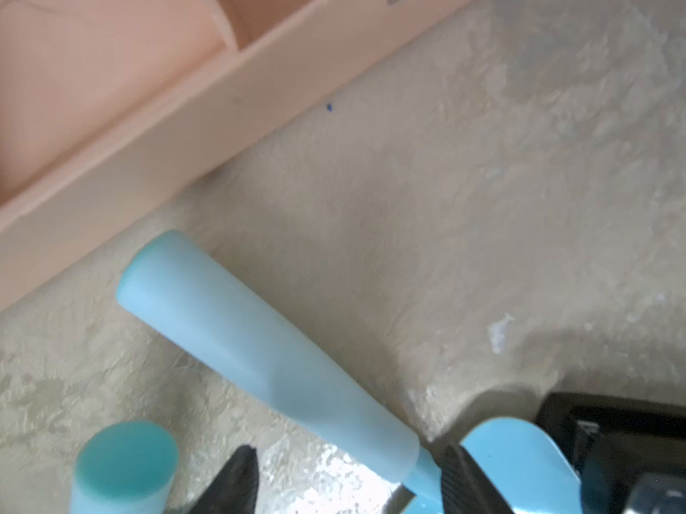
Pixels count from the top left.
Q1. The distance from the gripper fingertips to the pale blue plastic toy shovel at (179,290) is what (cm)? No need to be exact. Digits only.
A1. 7

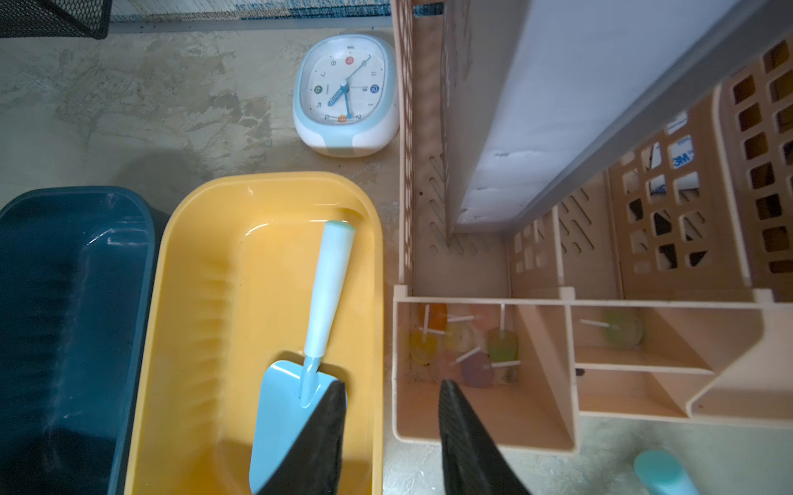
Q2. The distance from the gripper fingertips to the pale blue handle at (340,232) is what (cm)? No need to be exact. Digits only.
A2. 14

